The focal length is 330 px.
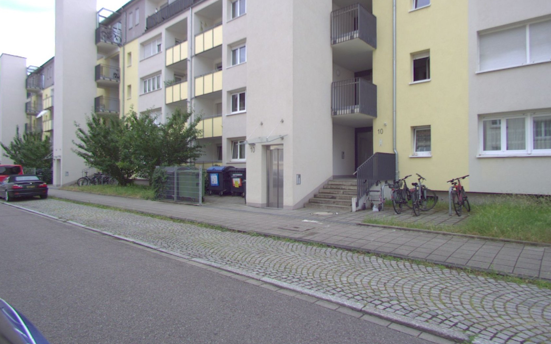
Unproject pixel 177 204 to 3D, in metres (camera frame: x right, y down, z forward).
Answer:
(-4.03, 1.31, 13.69)

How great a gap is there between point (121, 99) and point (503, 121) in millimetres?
28340

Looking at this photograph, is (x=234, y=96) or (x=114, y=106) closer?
(x=234, y=96)

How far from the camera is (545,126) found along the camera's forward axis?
10.1m

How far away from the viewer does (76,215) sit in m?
11.9

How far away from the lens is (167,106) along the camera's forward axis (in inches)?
968

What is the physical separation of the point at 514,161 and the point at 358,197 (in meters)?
4.98

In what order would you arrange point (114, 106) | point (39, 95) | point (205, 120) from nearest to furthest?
point (205, 120), point (114, 106), point (39, 95)

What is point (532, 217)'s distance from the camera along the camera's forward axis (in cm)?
714

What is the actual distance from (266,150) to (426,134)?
7632mm

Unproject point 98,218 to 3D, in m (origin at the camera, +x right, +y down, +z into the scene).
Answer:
(-5.90, 1.50, 11.16)

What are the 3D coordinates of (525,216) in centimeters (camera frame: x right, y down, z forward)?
(554, 96, 718)

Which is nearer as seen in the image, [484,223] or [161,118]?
[484,223]

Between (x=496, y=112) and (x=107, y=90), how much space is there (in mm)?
31321

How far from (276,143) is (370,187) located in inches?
139

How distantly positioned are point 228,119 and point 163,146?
4.00 m

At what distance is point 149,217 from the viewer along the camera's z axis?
1117 centimetres

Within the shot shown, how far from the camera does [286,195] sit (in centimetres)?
1120

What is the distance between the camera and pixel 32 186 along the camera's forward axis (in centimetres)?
1736

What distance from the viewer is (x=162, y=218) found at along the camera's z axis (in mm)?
10536

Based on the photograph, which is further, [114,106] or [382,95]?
[114,106]

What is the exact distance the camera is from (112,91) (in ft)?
102

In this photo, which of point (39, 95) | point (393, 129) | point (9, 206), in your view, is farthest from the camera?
point (39, 95)
